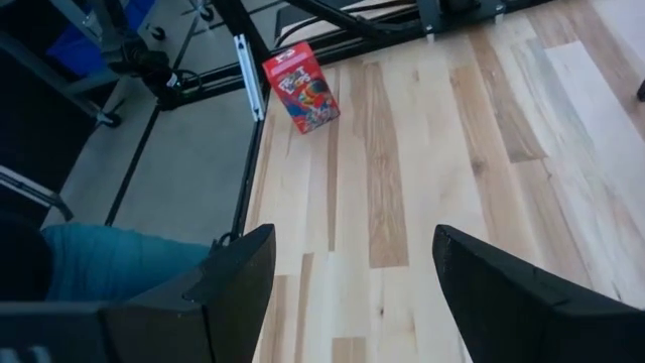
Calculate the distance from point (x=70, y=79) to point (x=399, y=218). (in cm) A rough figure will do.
261 cm
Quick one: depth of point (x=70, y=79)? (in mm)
2152 mm
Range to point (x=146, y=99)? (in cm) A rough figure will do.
251 cm
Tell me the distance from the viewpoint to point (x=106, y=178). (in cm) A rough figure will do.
213 cm
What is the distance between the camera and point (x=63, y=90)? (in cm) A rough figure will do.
213 cm
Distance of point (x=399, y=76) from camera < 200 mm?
no
